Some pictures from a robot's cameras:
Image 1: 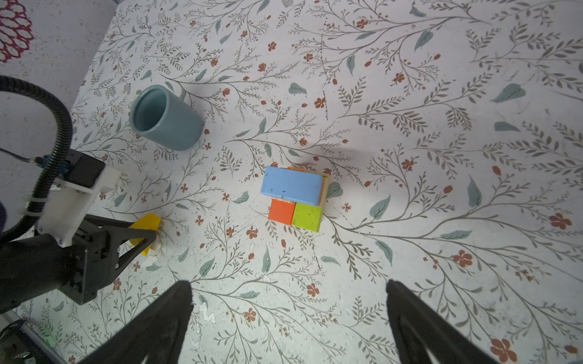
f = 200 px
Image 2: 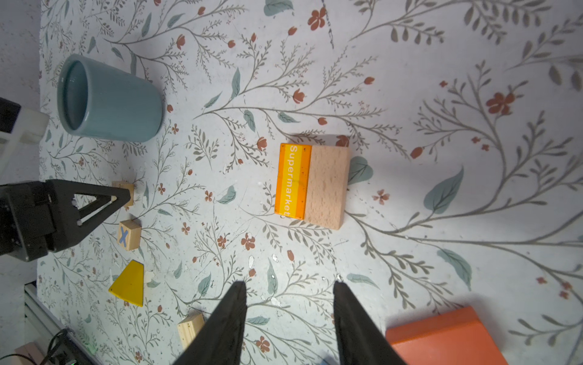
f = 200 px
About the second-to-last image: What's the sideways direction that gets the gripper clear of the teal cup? right
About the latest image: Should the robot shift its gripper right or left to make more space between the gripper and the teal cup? right
